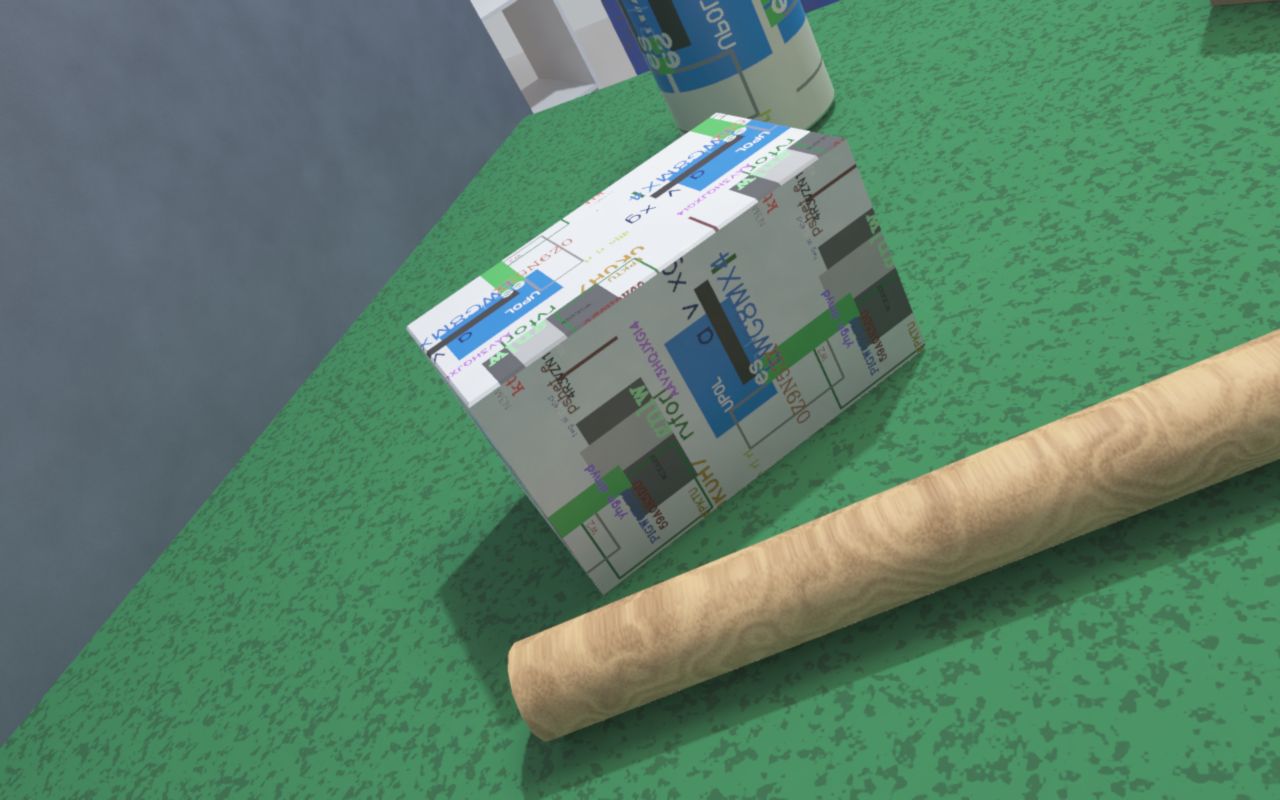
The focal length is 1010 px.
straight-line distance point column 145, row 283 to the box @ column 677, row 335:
11.6 inches
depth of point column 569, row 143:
24.2 inches
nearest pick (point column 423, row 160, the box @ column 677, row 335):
the box @ column 677, row 335
